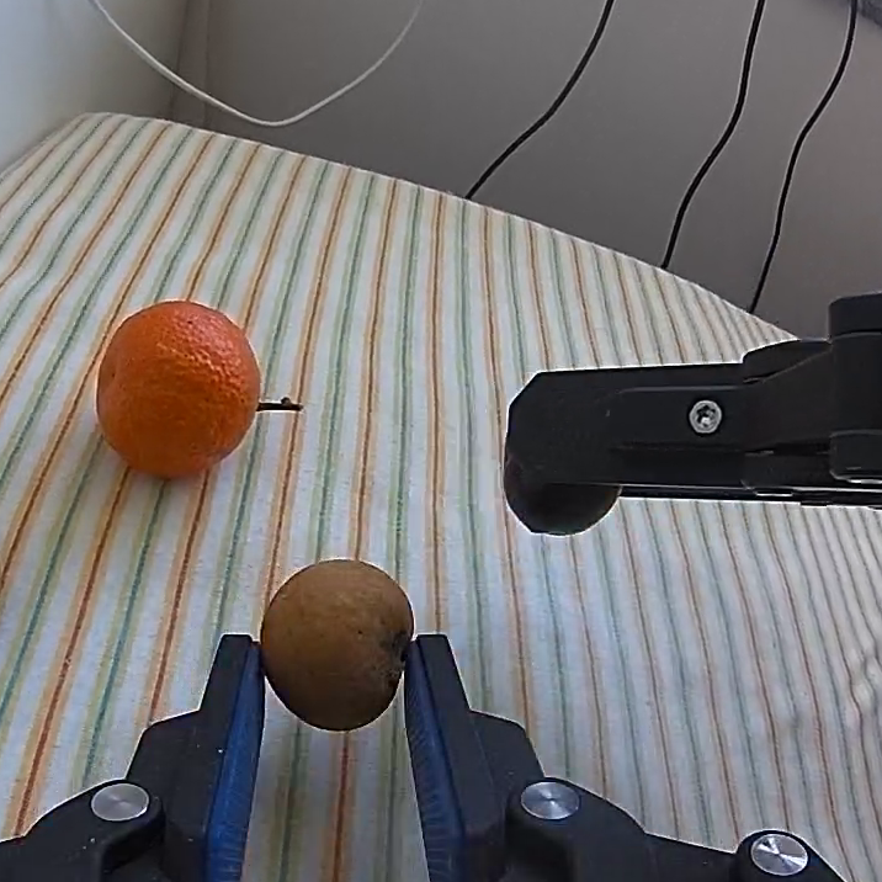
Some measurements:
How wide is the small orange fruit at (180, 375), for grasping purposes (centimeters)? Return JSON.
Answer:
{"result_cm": 3.4}
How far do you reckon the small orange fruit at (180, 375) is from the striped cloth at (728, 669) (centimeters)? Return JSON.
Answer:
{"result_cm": 15.1}
